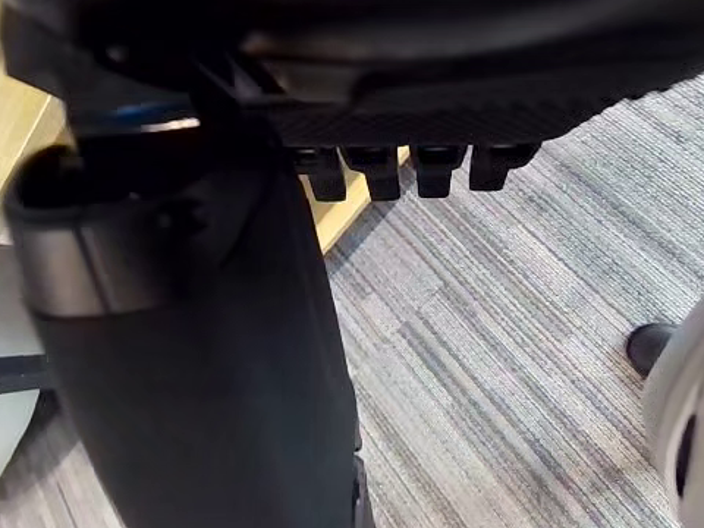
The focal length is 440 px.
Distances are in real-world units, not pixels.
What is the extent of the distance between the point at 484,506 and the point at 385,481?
142 mm

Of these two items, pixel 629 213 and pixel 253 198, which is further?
pixel 629 213

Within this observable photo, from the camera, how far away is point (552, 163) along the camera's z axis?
1.782 ft

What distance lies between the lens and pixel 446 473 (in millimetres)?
580

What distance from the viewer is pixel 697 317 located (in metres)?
0.213

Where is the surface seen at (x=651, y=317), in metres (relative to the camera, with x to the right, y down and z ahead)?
(0.338, 0.061, 0.476)

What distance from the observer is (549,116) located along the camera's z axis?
0.060m

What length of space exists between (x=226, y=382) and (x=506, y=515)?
23.91 inches

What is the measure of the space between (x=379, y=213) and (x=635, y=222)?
34.0cm

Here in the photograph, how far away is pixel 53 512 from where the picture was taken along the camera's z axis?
1.016m

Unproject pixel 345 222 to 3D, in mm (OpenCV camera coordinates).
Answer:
(-8, -56, 592)

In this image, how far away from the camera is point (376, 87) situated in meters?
0.052

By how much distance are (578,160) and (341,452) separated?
0.565 metres

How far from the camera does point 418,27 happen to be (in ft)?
0.143

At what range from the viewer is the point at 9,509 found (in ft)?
3.647

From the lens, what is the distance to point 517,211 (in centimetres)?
56.2

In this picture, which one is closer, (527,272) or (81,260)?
(81,260)

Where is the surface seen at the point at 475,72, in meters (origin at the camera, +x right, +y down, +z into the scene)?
(0.014, -0.022, 0.048)

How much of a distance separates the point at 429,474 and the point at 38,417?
962mm

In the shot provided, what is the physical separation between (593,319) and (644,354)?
6.7cm
